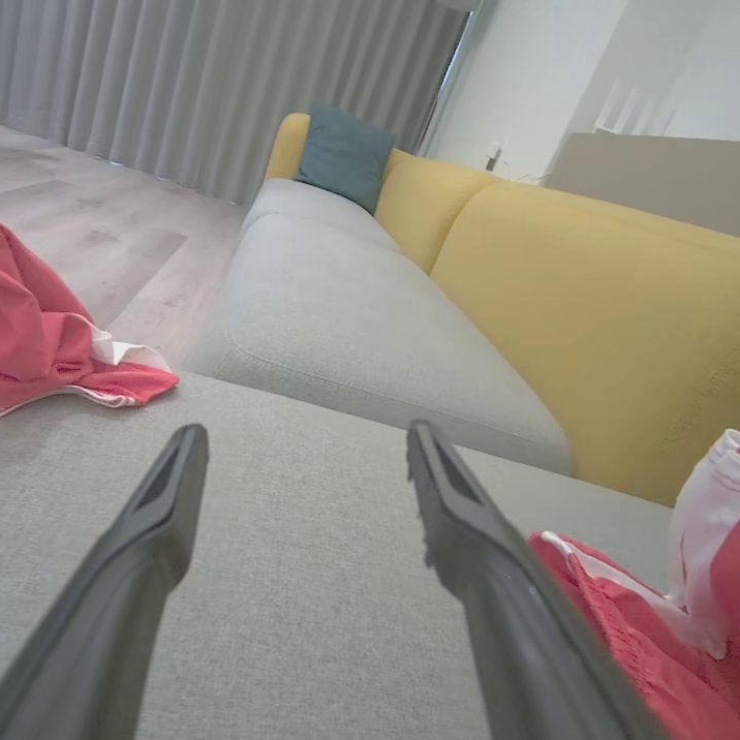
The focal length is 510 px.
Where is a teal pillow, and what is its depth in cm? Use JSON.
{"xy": [348, 146], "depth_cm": 258.1}
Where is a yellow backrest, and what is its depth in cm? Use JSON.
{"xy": [679, 334], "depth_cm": 66.9}
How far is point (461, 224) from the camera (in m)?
1.52
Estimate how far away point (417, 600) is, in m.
0.29
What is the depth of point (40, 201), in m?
2.07
